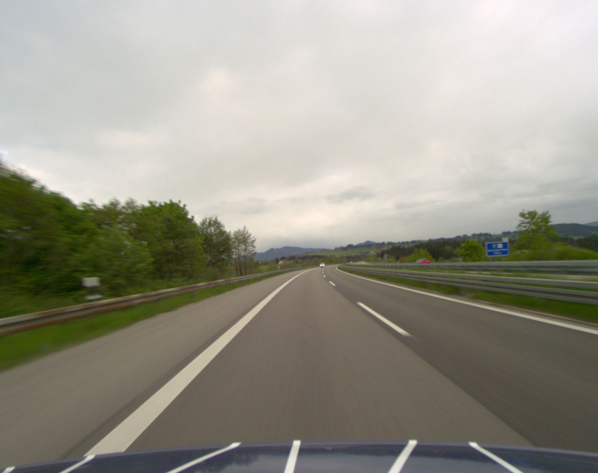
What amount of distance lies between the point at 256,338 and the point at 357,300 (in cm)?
827

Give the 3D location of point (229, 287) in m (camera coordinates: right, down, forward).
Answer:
(-4.83, 3.56, 23.55)

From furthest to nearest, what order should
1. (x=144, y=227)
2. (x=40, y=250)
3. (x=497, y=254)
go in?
1. (x=497, y=254)
2. (x=144, y=227)
3. (x=40, y=250)

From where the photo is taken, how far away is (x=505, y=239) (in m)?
51.6

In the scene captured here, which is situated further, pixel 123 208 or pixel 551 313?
pixel 123 208

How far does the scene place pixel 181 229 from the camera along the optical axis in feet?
109

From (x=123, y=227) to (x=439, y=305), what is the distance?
21.5 meters

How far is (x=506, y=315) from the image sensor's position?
10.1 metres

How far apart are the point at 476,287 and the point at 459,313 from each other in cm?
369

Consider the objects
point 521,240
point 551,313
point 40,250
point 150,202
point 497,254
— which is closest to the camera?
point 551,313

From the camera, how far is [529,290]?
1104cm

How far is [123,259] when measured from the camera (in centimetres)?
2236

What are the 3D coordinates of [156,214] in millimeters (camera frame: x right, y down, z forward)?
(-14160, -2066, 34154)

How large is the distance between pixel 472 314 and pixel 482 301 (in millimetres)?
2492

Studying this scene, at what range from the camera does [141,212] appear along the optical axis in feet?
86.6

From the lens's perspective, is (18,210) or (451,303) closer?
(451,303)

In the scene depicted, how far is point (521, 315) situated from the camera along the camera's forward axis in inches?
393

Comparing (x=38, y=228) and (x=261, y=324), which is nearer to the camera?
(x=261, y=324)

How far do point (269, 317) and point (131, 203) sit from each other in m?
21.6

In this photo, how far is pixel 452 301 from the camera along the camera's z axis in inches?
562

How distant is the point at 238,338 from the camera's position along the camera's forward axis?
7.82 meters

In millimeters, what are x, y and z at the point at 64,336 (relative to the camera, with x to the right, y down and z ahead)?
(-5285, 2252, 7504)

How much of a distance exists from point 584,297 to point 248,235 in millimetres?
57546
